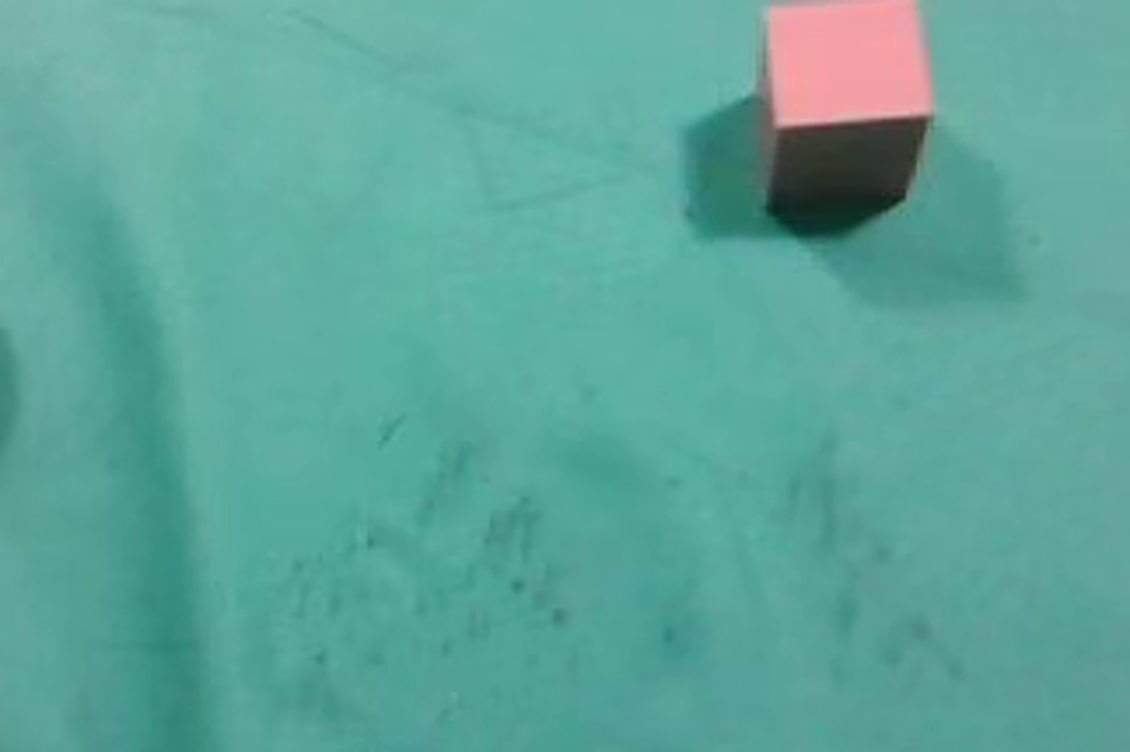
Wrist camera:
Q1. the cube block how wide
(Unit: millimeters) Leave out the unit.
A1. 34

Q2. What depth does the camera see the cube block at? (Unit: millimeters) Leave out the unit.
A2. 355

